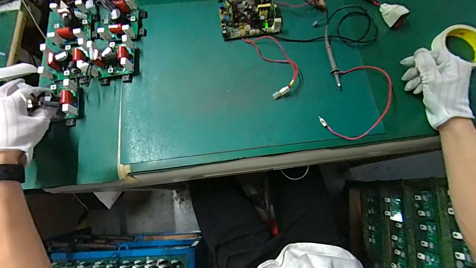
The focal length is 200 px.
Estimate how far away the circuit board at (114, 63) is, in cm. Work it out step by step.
Opposite edges: (124, 34), (124, 82)
Physical size ≈ 9.6 cm
Size in pixels = 82 - 34 = 48 px
Distance from the camera = focal length × physical size / size in pixels = 200 × 9.6 / 48 = 40.0 cm
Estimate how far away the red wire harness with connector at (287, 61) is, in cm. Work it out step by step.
Opposite edges: (244, 38), (277, 99)
Physical size ≈ 14.0 cm
Size in pixels = √((277 - 244)² + (99 - 38)²) = 69 px
Distance from the camera = focal length × physical size / size in pixels = 200 × 14.0 / 69 = 40.6 cm
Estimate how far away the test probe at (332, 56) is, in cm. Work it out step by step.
Opposite edges: (325, 26), (339, 89)
Physical size ≈ 13.0 cm
Size in pixels = √((339 - 325)² + (89 - 26)²) = 65 px
Distance from the camera = focal length × physical size / size in pixels = 200 × 13.0 / 65 = 40.0 cm
